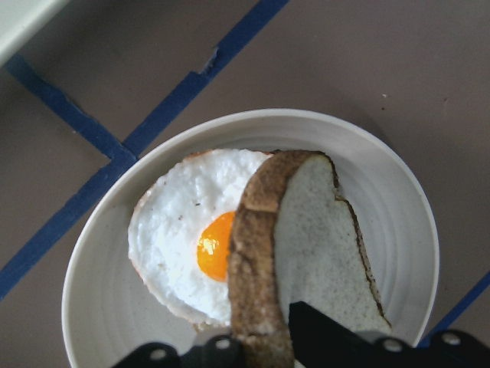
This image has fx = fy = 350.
<question>How would the gripper need to translate, in its own coordinates, for its tips to touch the plate @ 111,314? (Unit: metres)</question>
<answer>left 0.081 m / down 0.009 m / forward 0.020 m</answer>
<question>What lateral and vertical jog brings the TCP onto the line toward the bread? (Unit: metres)</question>
<answer>right 0.007 m / up 0.037 m</answer>
